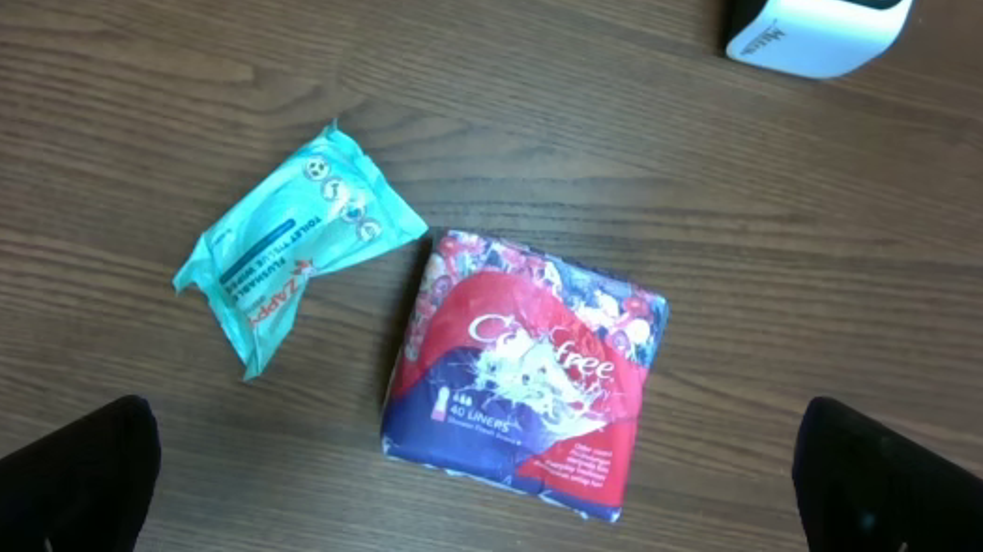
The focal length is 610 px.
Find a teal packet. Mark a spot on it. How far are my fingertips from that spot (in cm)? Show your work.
Where the fingertips would meet: at (457, 434), depth: about 9.5 cm
Teal packet: at (322, 216), depth: about 33.0 cm
Forward = object depth - fingertip depth = 33.0 - 9.5 = 23.5 cm
Right of the fingertips: about -7.5 cm
Down from the fingertips: about -3.5 cm
Distance = sqrt(forward^2 + right^2 + down^2) = sqrt(23.5^2 + (-7.5)^2 + (-3.5)^2) = 24.9 cm
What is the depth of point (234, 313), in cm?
33.5
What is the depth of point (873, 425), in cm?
8.0
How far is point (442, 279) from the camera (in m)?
0.31
